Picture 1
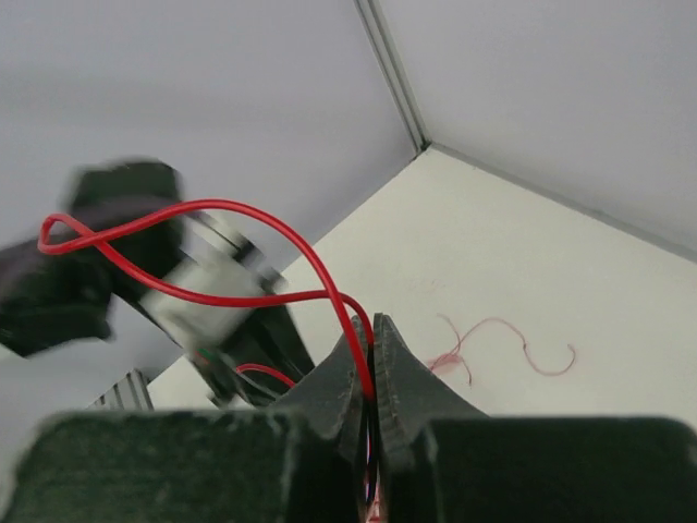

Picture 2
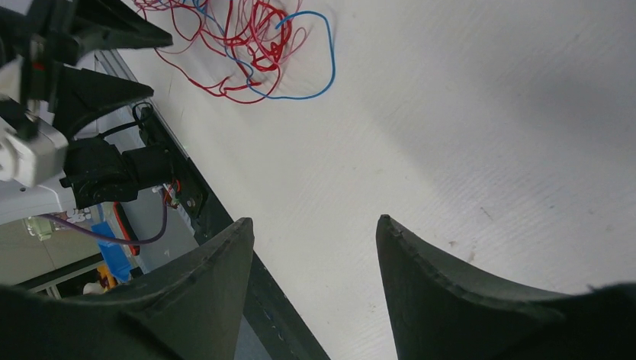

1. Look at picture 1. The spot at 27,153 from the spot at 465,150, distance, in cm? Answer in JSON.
{"result_cm": 69.5}
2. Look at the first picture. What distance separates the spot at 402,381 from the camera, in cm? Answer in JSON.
{"result_cm": 8.8}
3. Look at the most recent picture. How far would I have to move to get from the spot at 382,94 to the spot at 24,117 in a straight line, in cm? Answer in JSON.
{"result_cm": 25.3}
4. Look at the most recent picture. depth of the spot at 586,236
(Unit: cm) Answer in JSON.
{"result_cm": 18.9}
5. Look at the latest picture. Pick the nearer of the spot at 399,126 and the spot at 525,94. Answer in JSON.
{"result": "spot at 525,94"}
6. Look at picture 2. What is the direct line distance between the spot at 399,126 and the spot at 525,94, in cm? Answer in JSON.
{"result_cm": 8.3}
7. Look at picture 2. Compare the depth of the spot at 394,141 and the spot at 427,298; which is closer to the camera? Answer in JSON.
{"result": "spot at 427,298"}
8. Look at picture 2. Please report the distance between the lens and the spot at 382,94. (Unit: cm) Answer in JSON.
{"result_cm": 25.1}
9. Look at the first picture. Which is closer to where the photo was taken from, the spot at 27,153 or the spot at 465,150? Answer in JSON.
{"result": "spot at 27,153"}
